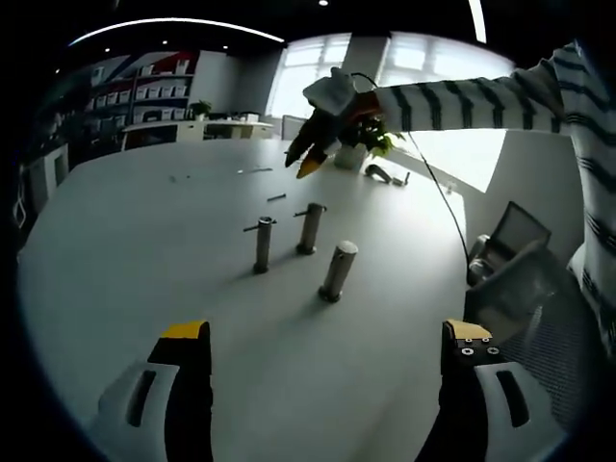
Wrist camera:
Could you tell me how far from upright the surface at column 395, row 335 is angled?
90 degrees
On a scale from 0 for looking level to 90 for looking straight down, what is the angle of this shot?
30 degrees
